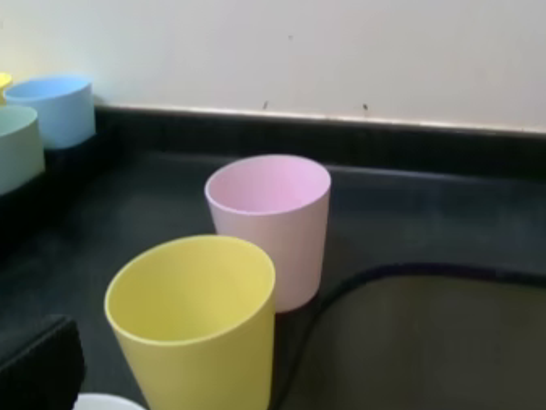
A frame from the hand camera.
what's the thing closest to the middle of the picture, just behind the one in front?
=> a pink cup
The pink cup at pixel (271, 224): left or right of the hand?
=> That's left.
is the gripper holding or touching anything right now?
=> it doesn't look like it's holding anything in this view.
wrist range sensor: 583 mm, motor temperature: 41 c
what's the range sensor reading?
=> 583 mm
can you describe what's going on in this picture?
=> a few pastel cups are sitting on a dark surface against a pale wall. a yellow one and a pink one are close together near the middle, with blue and green ones off to the left. there's also a black part poking in at the lower left and a bit of something white at the bottom edge.
